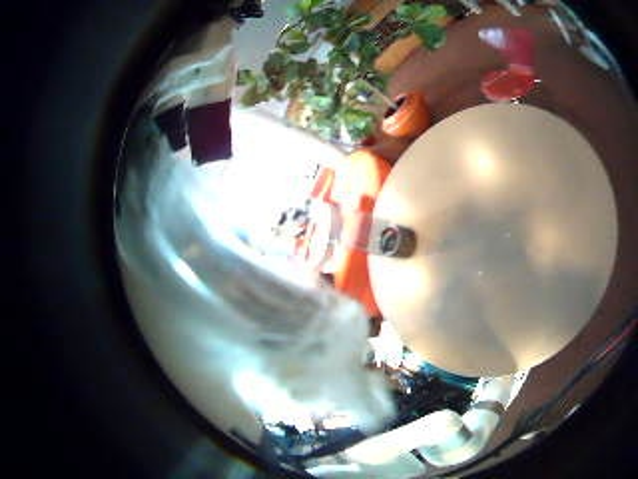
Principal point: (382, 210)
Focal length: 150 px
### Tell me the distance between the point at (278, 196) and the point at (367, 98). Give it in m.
4.30 m

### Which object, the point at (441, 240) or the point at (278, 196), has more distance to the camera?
the point at (278, 196)

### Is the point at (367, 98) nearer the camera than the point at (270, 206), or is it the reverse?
the point at (367, 98)

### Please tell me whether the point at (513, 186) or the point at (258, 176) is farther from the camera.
the point at (258, 176)

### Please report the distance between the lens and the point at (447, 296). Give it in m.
0.36 m

